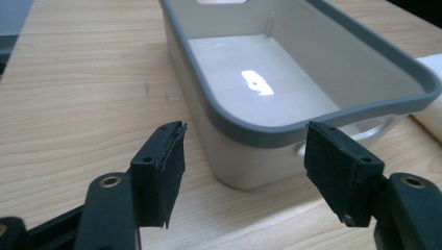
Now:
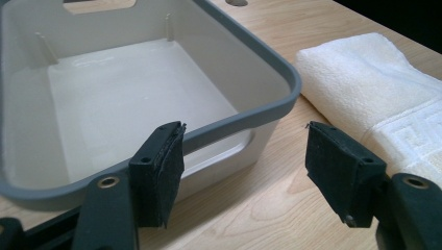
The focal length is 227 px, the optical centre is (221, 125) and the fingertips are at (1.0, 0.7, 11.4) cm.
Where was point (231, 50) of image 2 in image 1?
[346, 49]
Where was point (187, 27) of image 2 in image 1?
[291, 26]
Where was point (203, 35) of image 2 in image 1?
[312, 34]
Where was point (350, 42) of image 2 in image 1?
out of view
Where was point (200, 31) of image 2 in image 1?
[309, 30]
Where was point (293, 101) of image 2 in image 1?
[431, 98]
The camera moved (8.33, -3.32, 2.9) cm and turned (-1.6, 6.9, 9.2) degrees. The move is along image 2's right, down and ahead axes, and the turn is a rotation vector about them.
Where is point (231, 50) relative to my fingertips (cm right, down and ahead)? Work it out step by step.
Same point in image 1: (346, 49)
Lens distortion: small
With the camera's turn undone = (346, 49) rotated by (1.6, -6.9, -9.2) degrees = (300, 30)
Parallax in x = 300 − 231 = 69 px
Pixels from centre = 300 − 221 = 79 px
Depth = (focal length × move right − pixels from centre × move ahead) ÷ parallax = (227 × 8.33 − 79 × 2.9) ÷ 69 = (1890.91 − 229.1) ÷ 69 = 1661.81 ÷ 69 = 24.1 cm
Right of the camera = (x − centre x) × depth ÷ focal length = (231 − 221) × 24.1 ÷ 227 = 1.1 cm
Down from the camera = (y − centre y) × depth ÷ focal length = (50 − 125) × 24.1 ÷ 227 = -8.0 cm
From the fingertips = (right, down, depth) − fingertips = (1.1, -8.0, 24.1) − (1.0, 0.7, 11.4) = (0.1, -8.7, 12.7) cm
Between the fingers? no
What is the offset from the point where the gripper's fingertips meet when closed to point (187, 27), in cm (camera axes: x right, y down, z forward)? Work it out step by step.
Same point in image 1: (291, 26)
Lens distortion: small
With the camera's turn undone = (291, 26) rotated by (1.6, -6.9, -9.2) degrees = (246, 13)
Parallax in x = 246 − 187 = 59 px
Pixels from centre = 246 − 221 = 25 px
Depth = (focal length × move right − pixels from centre × move ahead) ÷ parallax = (227 × 8.33 − 25 × 2.9) ÷ 59 = (1890.91 − 72.5) ÷ 59 = 1818.41 ÷ 59 = 30.8 cm
Right of the camera = (x − centre x) × depth ÷ focal length = (187 − 221) × 30.8 ÷ 227 = -4.6 cm
Down from the camera = (y − centre y) × depth ÷ focal length = (27 − 125) × 30.8 ÷ 227 = -13.3 cm
From the fingertips = (right, down, depth) − fingertips = (-4.6, -13.3, 30.8) − (1.0, 0.7, 11.4) = (-5.6, -14.0, 19.4) cm
Between the fingers? no
